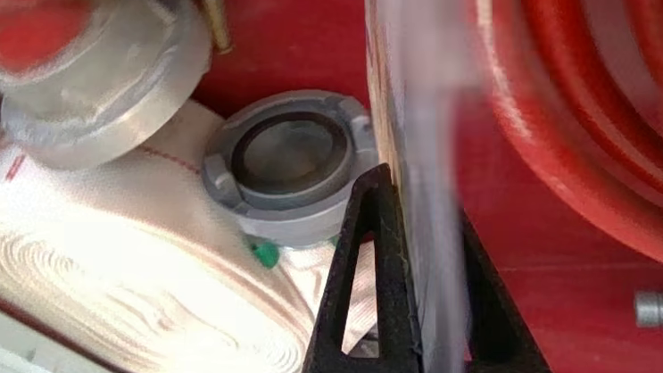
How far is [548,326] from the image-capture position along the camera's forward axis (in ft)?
1.592

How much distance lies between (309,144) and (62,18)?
0.156 meters

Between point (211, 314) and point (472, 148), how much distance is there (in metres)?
0.207

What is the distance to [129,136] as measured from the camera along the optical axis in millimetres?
251

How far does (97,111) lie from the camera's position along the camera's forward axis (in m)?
0.249

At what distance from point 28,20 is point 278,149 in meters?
0.157

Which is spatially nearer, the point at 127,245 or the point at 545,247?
the point at 127,245

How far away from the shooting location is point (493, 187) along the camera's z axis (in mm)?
428

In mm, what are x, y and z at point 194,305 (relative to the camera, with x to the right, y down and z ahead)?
(-88, 78, 381)

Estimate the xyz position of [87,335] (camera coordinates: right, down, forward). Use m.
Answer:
(-0.179, 0.110, 0.433)

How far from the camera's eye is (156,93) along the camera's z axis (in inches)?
9.78

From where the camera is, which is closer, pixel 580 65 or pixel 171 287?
pixel 580 65

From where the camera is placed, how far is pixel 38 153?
0.856ft

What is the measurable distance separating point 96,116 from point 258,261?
147 millimetres

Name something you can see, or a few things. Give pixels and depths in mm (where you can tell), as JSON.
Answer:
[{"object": "inspection card", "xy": [417, 57]}, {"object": "white rolled hose", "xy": [135, 273], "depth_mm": 349}]

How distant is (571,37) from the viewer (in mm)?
208

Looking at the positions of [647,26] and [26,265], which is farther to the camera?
[26,265]

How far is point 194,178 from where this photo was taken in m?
0.344
